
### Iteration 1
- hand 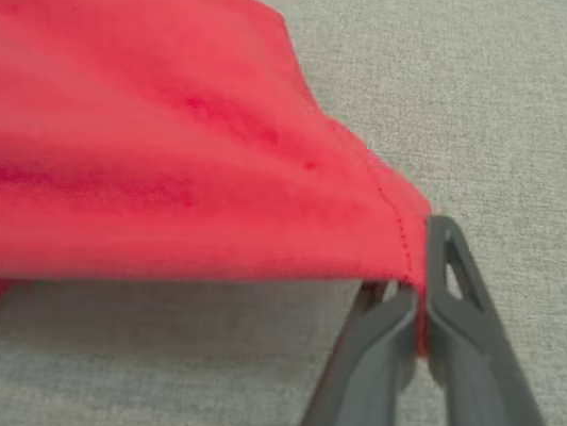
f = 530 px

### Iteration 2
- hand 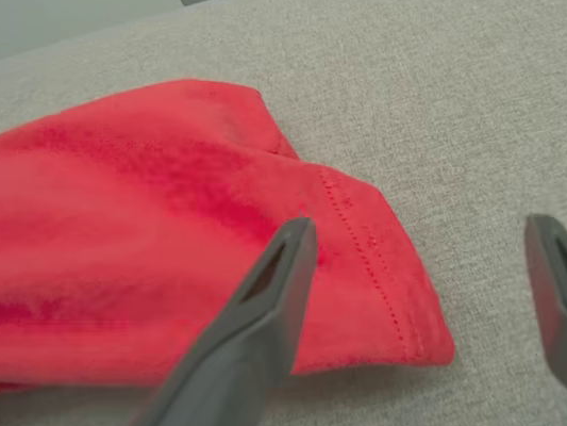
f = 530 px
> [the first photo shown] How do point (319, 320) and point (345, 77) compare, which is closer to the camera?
point (319, 320)
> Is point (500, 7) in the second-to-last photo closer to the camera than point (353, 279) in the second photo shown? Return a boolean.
False
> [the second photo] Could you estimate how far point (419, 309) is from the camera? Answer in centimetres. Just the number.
14.5
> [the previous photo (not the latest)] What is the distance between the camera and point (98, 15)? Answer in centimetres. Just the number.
17.8
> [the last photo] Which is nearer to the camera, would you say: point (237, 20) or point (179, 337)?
point (179, 337)
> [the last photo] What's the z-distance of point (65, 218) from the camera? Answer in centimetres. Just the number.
19.0
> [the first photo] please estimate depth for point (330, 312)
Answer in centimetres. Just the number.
16.4
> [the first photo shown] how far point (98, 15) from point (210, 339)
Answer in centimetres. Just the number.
10.6
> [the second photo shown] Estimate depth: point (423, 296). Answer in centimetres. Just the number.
14.8
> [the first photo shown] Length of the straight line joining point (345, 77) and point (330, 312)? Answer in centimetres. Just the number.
11.0
